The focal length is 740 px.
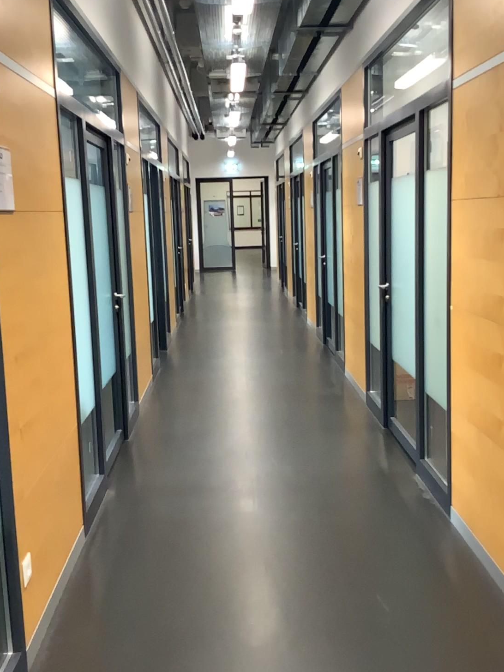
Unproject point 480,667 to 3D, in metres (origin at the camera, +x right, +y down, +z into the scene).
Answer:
(0.76, 1.11, 2.50)

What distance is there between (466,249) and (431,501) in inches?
56.8

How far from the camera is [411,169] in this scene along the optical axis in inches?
180

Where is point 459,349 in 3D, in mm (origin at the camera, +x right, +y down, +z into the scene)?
(940, 60, 3322)

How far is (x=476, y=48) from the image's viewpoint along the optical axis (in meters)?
2.90

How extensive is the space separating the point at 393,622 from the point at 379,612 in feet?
0.27

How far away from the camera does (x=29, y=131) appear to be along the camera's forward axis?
2704mm

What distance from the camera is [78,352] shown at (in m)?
3.51

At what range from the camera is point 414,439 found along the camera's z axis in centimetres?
468

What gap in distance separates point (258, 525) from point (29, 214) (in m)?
1.90

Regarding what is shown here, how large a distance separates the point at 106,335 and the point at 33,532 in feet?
5.66

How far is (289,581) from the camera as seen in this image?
123 inches

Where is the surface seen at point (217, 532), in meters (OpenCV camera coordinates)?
(-0.17, 0.95, 3.62)

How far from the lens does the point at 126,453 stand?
486cm

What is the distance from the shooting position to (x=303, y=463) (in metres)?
4.52

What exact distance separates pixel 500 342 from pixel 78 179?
87.1 inches

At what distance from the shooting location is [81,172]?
151 inches
